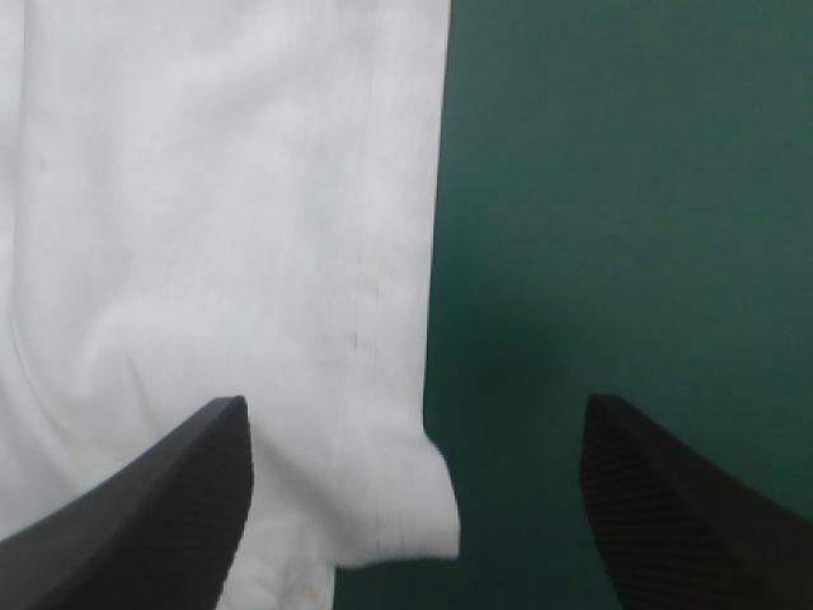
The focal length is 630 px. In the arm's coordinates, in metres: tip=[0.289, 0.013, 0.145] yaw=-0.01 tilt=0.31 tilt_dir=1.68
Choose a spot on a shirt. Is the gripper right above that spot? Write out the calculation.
Shirt: pixel (228, 254)
Where the gripper would land: (417, 370)
Offset right in the image ≈ -0.056 m
Offset up in the image ≈ 0.033 m
Image right, in the arm's axes = (cos(yaw), sin(yaw)) = (cos(-0.01), sin(-0.01)) = (1.000, -0.010)
Image up, in the arm's axes = (-sin(yaw), cos(yaw)) = (0.010, 1.000)
Move = offset right × image right + offset up × image up = -0.056 × (1.000, -0.010) + 0.033 × (0.010, 1.000) = (-0.056, 0.034) m
Goal = tip + move = (0.289, 0.013) + (-0.056, 0.034) = (0.233, 0.047) m
Length of the move = √((-0.056)² + 0.034²) = 0.066 m
Lined up (within 0.02 m)? 0.066 ≥ 0.02, so no
